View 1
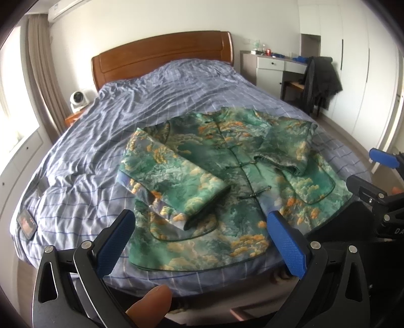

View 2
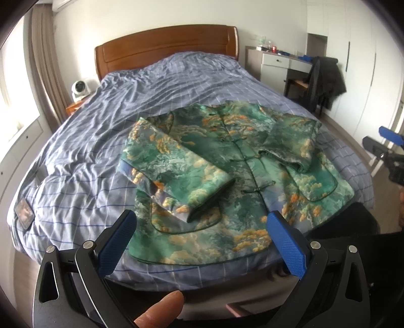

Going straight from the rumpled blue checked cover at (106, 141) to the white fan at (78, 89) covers 184.1 centimetres.
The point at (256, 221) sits 27.8 centimetres from the camera.
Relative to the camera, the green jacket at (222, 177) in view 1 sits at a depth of 37.3 centimetres.
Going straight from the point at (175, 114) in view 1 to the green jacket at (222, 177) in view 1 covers 49.1 centimetres.
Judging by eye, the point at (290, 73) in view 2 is 167.2 centimetres from the camera.
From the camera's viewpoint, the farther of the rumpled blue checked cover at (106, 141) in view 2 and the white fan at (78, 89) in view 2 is the white fan.
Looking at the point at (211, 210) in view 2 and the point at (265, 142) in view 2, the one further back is the point at (265, 142) in view 2.
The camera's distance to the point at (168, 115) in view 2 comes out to 57.3 centimetres.
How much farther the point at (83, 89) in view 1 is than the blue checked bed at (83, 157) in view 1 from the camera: 105.7 centimetres.
